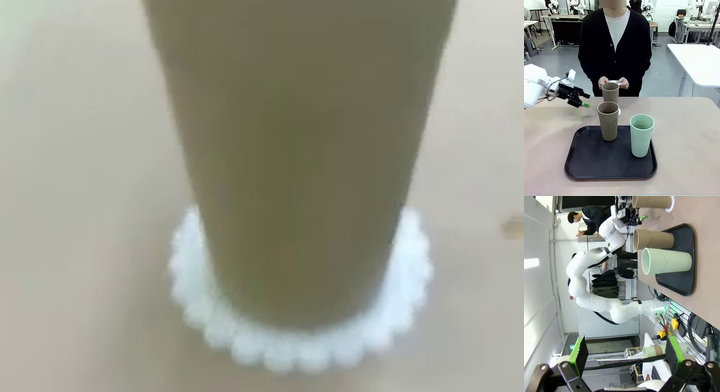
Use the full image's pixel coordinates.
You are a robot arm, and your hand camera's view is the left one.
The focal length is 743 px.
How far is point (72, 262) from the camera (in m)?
0.284
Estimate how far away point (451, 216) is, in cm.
28.7
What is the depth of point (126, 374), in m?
0.250
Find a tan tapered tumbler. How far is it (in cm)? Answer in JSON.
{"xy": [293, 69], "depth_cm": 15.6}
